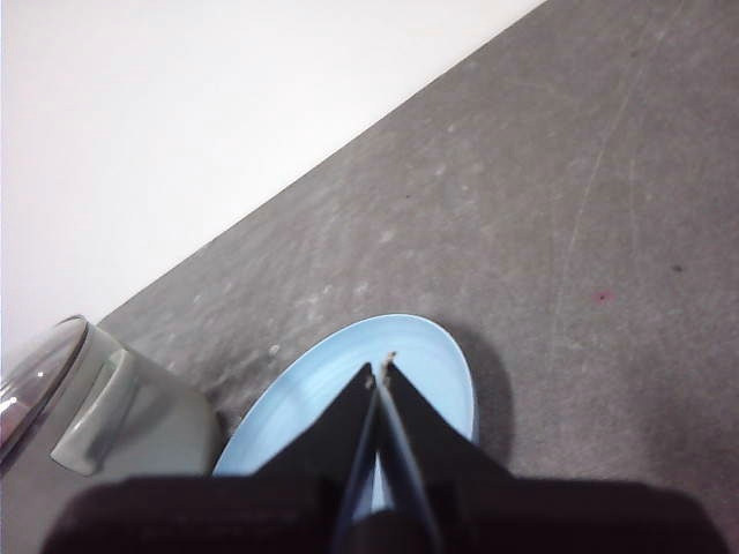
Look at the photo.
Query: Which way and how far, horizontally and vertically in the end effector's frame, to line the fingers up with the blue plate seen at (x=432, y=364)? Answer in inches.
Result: right 1.3 inches and down 3.5 inches
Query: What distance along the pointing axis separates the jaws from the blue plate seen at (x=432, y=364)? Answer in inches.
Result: 6.1 inches
